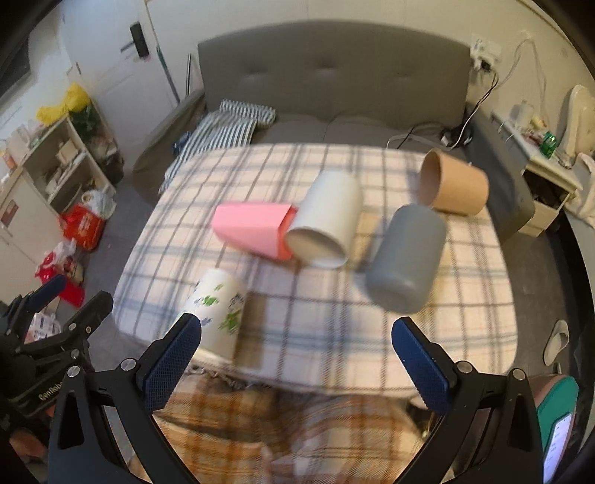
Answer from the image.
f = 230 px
| the white paper cup near (321,227) width (real) (inches) | 2.5 |
| object length the white paper cup near (321,227) (inches) | 4.6 |
| the white paper cup near (321,227) depth estimate (inches) | 8.4 |
| the brown paper cup near (451,185) → the white paper cup near (321,227) length (inches) | 7.3 |
